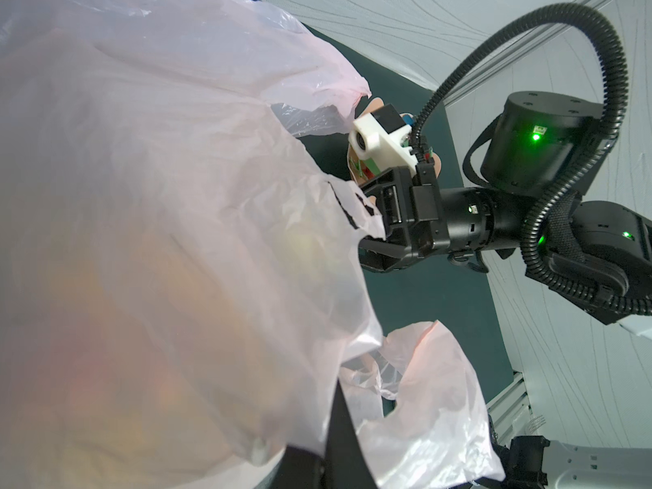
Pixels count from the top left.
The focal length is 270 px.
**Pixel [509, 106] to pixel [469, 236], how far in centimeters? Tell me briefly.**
About 9.8 cm.

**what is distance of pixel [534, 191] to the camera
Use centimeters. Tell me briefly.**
About 20.8 cm from the camera.

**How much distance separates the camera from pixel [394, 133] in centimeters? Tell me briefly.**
29.2 cm.

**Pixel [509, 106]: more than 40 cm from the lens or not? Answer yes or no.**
no

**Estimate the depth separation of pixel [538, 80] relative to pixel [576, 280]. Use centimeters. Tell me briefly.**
By about 43.5 cm.

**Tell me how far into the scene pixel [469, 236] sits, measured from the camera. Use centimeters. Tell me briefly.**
About 23.4 cm from the camera.

